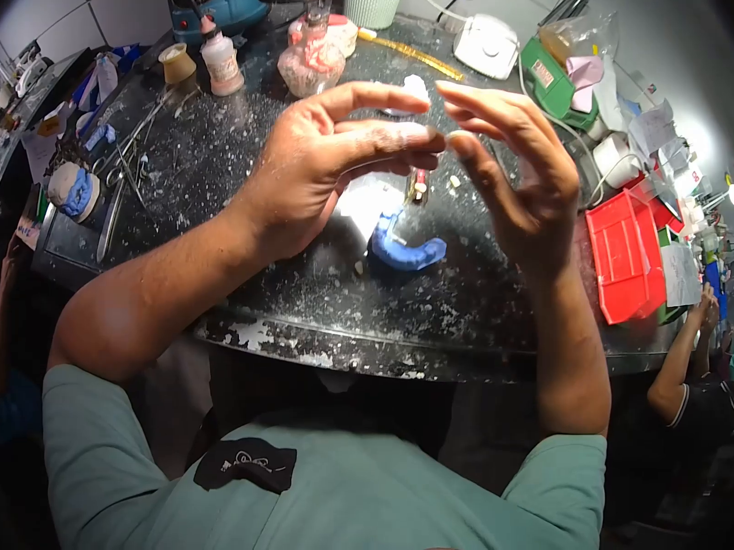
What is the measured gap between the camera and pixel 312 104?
15.1cm

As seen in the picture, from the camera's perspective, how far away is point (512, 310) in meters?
0.267

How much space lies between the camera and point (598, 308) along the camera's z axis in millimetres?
299

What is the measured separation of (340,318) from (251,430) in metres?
0.216

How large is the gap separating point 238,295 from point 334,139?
156 millimetres

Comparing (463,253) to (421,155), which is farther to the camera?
(463,253)

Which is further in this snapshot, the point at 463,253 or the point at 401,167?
the point at 463,253

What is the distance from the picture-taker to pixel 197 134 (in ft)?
0.813

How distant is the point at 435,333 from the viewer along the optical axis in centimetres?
24.9

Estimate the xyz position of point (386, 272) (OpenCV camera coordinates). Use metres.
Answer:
(0.017, -0.002, 0.252)

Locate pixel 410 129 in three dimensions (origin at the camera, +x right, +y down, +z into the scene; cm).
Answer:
(2.6, -8.3, 14.6)

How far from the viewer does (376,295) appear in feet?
0.809

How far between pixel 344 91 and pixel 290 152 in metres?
0.057

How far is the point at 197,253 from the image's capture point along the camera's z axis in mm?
150

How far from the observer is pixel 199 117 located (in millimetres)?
252

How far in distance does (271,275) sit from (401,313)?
0.118 meters

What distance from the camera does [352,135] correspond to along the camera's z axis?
14.1cm

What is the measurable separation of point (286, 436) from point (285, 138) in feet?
1.077

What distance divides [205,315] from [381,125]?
0.678ft

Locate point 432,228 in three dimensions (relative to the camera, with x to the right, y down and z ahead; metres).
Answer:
(0.065, -0.046, 0.272)
